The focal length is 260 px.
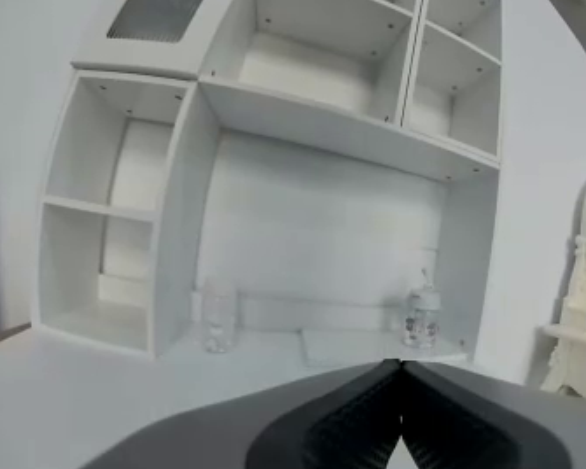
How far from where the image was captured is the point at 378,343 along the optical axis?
605 millimetres

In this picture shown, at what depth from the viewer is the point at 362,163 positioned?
28.03 inches

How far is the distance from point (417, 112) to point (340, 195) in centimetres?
36.4

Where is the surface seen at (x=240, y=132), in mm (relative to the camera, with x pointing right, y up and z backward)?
(-144, 260, -699)

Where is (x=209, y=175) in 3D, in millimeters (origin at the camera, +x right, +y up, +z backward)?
(-210, 141, -683)

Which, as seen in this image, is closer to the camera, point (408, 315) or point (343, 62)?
point (408, 315)

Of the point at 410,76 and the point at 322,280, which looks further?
the point at 322,280

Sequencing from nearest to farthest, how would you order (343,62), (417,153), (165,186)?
(165,186), (417,153), (343,62)

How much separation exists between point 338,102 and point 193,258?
21.72 inches

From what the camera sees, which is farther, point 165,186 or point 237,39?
point 237,39

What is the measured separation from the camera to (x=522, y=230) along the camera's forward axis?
2.374 feet

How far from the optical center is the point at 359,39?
0.614 metres

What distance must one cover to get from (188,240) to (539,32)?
1716 millimetres

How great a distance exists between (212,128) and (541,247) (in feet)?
3.951

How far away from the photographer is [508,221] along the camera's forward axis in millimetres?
718

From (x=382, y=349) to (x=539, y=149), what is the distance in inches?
40.00

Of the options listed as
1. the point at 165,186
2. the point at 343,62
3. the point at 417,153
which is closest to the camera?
the point at 165,186

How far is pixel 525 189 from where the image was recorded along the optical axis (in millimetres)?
722

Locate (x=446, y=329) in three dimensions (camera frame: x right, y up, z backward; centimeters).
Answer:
(40.7, -27.3, -61.5)

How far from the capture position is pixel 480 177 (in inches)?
21.96

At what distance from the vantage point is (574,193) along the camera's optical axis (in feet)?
2.446

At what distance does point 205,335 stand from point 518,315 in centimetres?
105.0

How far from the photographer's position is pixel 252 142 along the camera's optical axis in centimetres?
70.2
